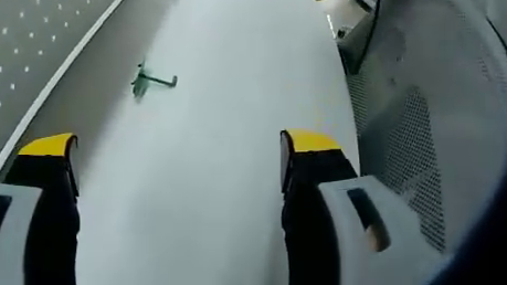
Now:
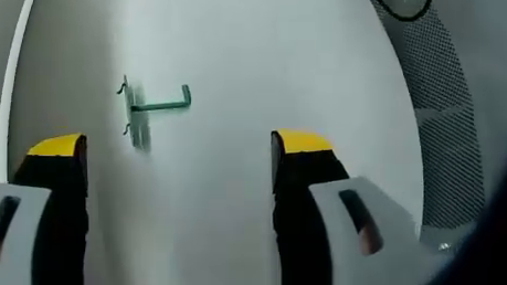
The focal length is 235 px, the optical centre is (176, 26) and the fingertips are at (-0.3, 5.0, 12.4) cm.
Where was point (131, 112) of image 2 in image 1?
[139, 77]
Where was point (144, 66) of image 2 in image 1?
[158, 61]
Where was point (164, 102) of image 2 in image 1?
[160, 79]
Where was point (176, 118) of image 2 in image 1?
[163, 90]
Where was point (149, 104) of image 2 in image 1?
[152, 77]
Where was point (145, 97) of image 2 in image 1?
[151, 75]
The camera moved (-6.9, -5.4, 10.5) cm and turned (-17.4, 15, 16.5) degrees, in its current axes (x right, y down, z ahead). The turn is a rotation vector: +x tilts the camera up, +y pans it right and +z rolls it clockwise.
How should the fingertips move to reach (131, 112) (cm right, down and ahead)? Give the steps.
In image 1: (139, 77)
Lens distortion: small
Without the rotation = (139, 77) rotated by (17.4, -15, -16.5) degrees = (81, 24)
Shift in y = 24 - 112 = -88 px
Pixels from centre = 24 - 26 = -2 px
Depth = (focal length × move down - pixels from centre × move ahead) / shift = (235 × (-5.4) - (-2) × 10.5) / (-88) = (-1269 - (-21)) / (-88) = -1248 / (-88) = 14.2 cm
Right of the camera ≈ -2.9 cm
Down from the camera ≈ 5.5 cm
Offset = (right, down, depth) - fingertips = (-2.9, 5.5, 14.2) - (-0.3, 5.0, 12.4) = (-2.6, 0.5, 1.8) cm
Between the fingers? no
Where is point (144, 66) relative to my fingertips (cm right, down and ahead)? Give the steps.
In image 1: (158, 61)
Lens distortion: small
Without the rotation = (158, 61) rotated by (17.4, -15, -16.5) degrees = (95, 3)
Shift in y = 3 - 66 = -63 px
Pixels from centre = 3 - 26 = -23 px
Depth = (focal length × move down - pixels from centre × move ahead) / shift = (235 × (-5.4) - (-23) × 10.5) / (-63) = (-1269 - (-241.5)) / (-63) = -1027.5 / (-63) = 16.3 cm
Right of the camera = (x - centre x) × depth / focal length = (144 - 176) × 16.3 / 235 = -2.2 cm
Down from the camera = (y - centre y) × depth / focal length = (66 - 26) × 16.3 / 235 = 2.8 cm
Offset = (right, down, depth) - fingertips = (-2.2, 2.8, 16.3) - (-0.3, 5.0, 12.4) = (-1.9, -2.2, 3.9) cm
Between the fingers? no
